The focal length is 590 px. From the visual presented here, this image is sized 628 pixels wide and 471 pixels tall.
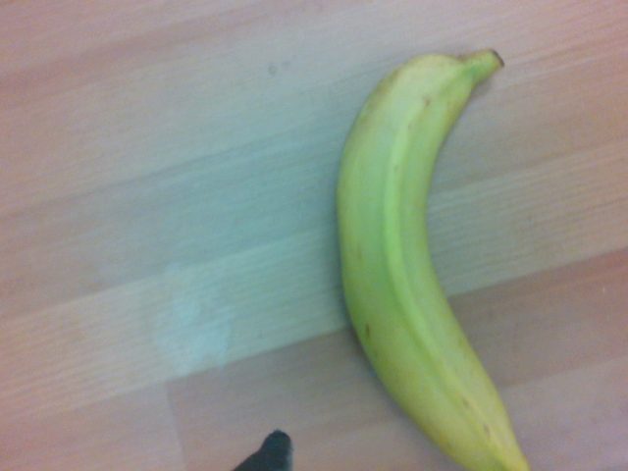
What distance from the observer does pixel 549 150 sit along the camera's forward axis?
245mm

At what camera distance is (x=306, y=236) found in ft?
0.797

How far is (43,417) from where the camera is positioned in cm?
23.9

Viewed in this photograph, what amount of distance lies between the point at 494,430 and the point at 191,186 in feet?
0.479

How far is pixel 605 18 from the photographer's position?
0.247 meters

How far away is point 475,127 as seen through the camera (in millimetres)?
245

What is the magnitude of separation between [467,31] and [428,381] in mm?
142

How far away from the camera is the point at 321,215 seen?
24.3 cm

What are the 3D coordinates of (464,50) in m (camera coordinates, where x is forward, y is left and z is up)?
(0.247, -0.061, 0.074)

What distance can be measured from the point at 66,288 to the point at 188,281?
0.160ft

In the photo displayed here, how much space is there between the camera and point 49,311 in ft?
0.790

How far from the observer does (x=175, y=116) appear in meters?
0.245

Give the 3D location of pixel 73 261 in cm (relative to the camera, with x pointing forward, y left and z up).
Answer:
(24.2, 9.8, -1.3)

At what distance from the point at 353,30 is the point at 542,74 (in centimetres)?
7.9

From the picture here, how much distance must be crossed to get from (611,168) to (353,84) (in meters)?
0.111

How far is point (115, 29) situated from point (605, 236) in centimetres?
21.7

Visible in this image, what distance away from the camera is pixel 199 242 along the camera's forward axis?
9.56 inches

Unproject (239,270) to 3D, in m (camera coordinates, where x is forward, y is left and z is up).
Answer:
(0.242, 0.031, -0.017)
